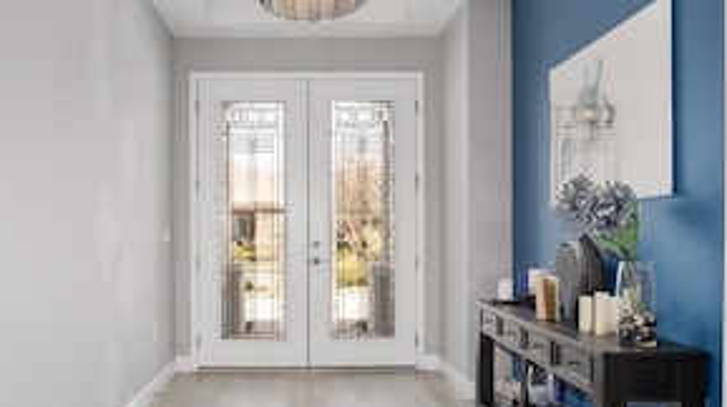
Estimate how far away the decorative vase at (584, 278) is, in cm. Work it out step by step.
Opposite edges: (563, 242), (575, 326)
Real span ≈ 36.2 cm
Apparent span = √((575 − 563)² + (326 − 242)²) = 85 px
Focal length ≈ 800 px
Distance = focal length × real span / apparent span = 800 × 36.2 / 85 = 340.7 cm
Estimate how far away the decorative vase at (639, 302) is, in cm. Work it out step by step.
Opposite edges: (636, 260), (637, 345)
Real span ≈ 31.6 cm
Apparent span = √((637 − 636)² + (345 − 260)²) = 85 px
Distance = focal length × real span / apparent span = 800 × 31.6 / 85 = 297.4 cm
